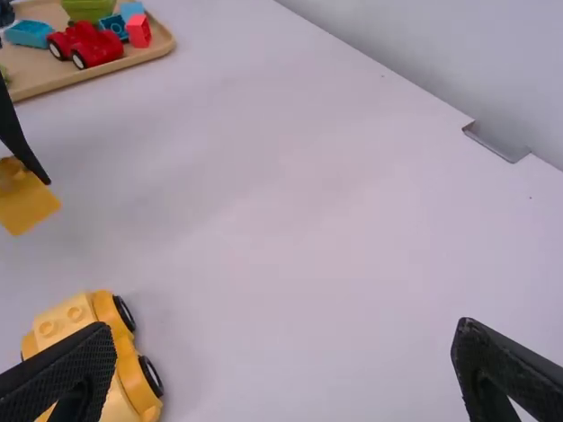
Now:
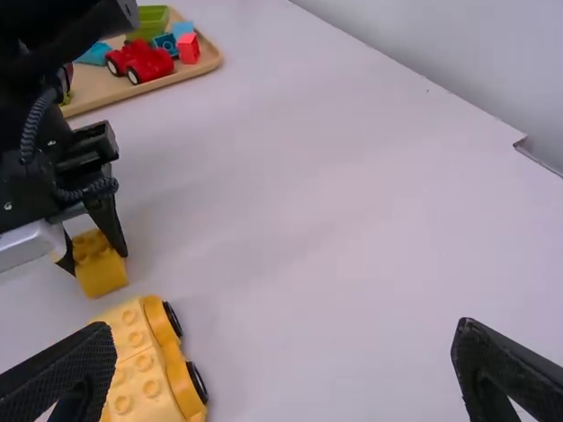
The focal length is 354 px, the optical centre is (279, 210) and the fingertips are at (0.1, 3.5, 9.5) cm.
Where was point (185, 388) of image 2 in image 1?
[138, 383]
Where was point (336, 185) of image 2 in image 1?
[295, 171]
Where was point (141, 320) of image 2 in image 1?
[89, 317]
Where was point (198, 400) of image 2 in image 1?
[152, 394]
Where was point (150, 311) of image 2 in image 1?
[99, 306]
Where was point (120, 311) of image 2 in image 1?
[66, 307]
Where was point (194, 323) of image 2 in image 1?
[147, 316]
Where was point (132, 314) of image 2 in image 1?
[79, 311]
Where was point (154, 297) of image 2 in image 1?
[103, 292]
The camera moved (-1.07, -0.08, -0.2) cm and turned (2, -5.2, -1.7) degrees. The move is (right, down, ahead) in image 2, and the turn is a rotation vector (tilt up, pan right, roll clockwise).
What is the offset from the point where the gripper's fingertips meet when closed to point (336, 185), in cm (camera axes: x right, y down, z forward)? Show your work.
Same point in image 1: (295, 171)
Lens distortion: small
Corrected for the turn = (295, 171) rotated by (-2, 5.2, 1.7) degrees = (328, 184)
Shift in x = 328 - 336 = -8 px, too small to triangulate
Depth ≈ 34.2 cm
Right of the camera = (x - centre x) · depth / focal length = (336 - 279) · 34.2 / 354 = 5.5 cm
Down from the camera = (y - centre y) · depth / focal length = (185 - 210) · 34.2 / 354 = -2.4 cm
From the fingertips = (right, down, depth) - fingertips = (5.5, -2.4, 34.2) - (0.1, 3.5, 9.5) = (5.4, -5.9, 24.7) cm
Would closing now pinch that exact spot? no
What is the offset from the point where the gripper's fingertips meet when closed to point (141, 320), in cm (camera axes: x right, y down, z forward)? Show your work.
Same point in image 1: (89, 317)
Lens distortion: small, but there's too little parallax to triangulate reliably
Depth ≈ 21.8 cm
Right of the camera ≈ -8.6 cm
Down from the camera ≈ 6.9 cm
From the fingertips = (right, down, depth) - fingertips = (-8.6, 6.9, 21.8) - (0.1, 3.5, 9.5) = (-8.7, 3.4, 12.3) cm
Would closing now pinch that exact spot? no
